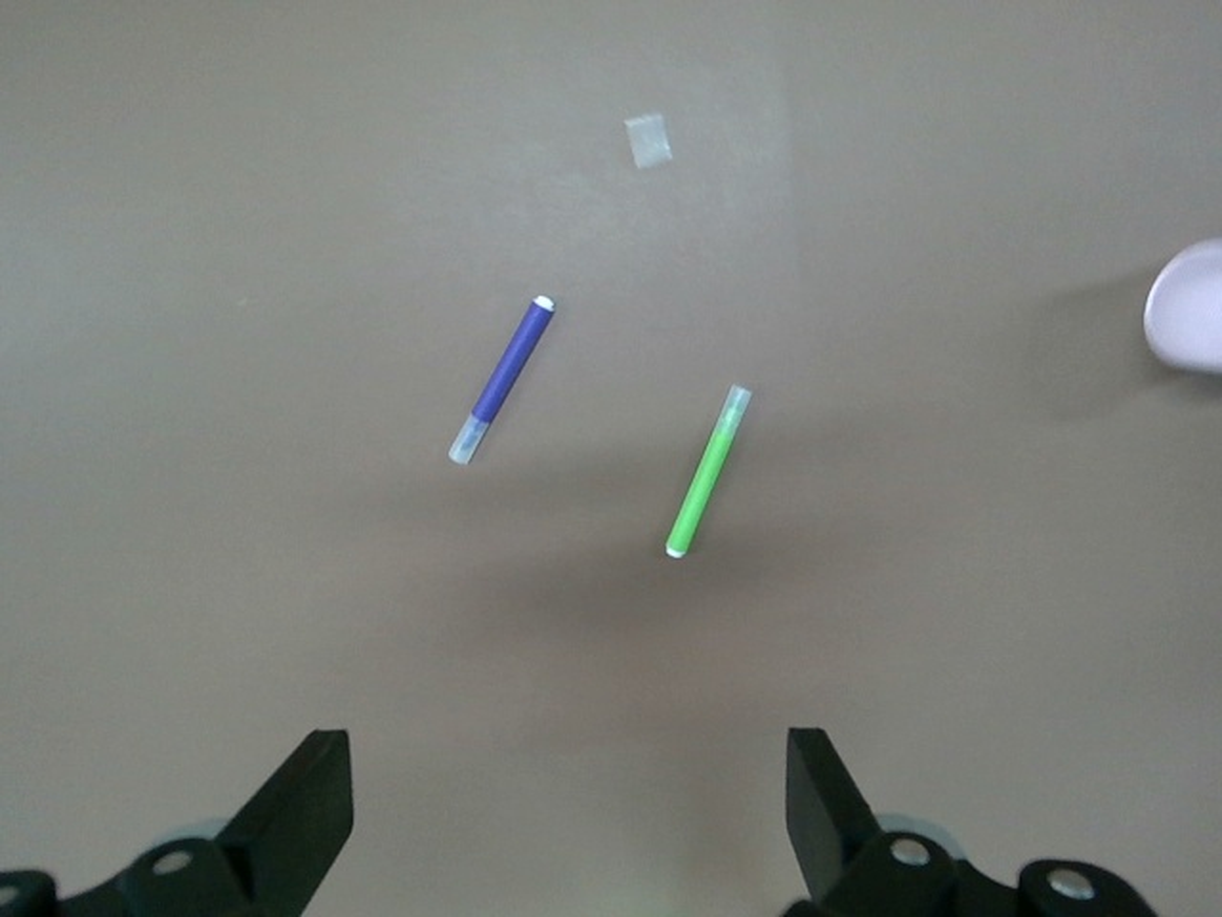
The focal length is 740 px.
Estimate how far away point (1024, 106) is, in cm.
47.7
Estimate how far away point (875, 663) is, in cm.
56.6
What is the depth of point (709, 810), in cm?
59.7
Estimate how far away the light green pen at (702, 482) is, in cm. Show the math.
Actual size ~ 13.2 cm
Opposite edges: (672, 557), (742, 388)
Size in the image = sqrt((742 - 672)**2 + (557 - 388)**2) = 183 px
Distance = focal length * actual size / size in the image = 740 * 13.2 / 183 = 53.4 cm
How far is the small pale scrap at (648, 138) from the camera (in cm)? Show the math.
Actual size ~ 3.3 cm
Opposite edges: (643, 115), (655, 165)
Size in the image = sqrt((655 - 643)**2 + (165 - 115)**2) = 51 px
Distance = focal length * actual size / size in the image = 740 * 3.3 / 51 = 47.9 cm
